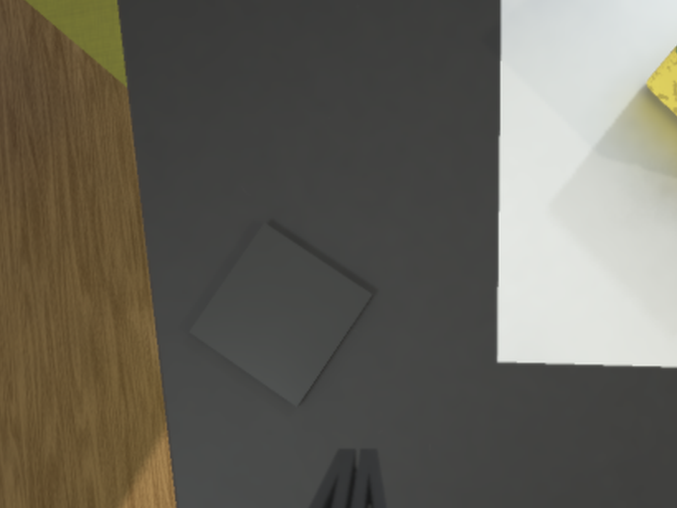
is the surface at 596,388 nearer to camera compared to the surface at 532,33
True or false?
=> True
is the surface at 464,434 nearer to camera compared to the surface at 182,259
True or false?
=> True
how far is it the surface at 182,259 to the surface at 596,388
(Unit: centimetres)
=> 15.9 cm
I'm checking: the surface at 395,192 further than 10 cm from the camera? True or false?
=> True
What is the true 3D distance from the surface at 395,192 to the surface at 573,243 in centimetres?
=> 6.8 cm
